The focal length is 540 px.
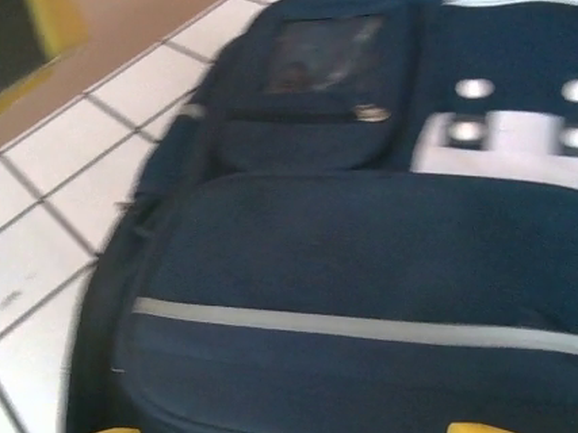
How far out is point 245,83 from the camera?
1.267 ft

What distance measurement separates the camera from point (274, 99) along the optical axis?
369mm

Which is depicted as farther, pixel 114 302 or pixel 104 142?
pixel 104 142

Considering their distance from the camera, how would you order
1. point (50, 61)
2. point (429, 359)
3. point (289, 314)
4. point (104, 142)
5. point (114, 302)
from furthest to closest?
point (104, 142)
point (114, 302)
point (289, 314)
point (429, 359)
point (50, 61)

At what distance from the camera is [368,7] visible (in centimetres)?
40.1

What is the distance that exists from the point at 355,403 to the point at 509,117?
194mm

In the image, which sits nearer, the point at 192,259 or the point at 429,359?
the point at 429,359

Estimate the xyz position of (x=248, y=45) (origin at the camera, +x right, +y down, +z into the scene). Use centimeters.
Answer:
(-3.1, -12.9, 41.4)

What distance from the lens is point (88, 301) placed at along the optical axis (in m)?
0.296

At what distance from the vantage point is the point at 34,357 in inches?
13.14

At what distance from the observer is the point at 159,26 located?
1.952 feet

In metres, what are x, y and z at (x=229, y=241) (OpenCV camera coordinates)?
(-0.033, 0.014, 0.293)

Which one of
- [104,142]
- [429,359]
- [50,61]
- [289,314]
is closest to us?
[50,61]

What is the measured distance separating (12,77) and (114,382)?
0.493ft

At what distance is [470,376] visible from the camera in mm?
205

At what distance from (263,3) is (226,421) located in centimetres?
46.4

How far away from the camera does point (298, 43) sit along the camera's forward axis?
40.0cm

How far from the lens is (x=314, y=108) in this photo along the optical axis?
35.4 centimetres

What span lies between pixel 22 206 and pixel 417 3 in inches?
13.55

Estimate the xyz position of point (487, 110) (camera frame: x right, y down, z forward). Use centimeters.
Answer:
(11.7, -6.2, 31.9)

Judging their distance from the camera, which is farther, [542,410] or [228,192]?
[228,192]

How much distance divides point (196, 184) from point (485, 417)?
0.214m

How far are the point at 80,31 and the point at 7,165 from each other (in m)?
0.336
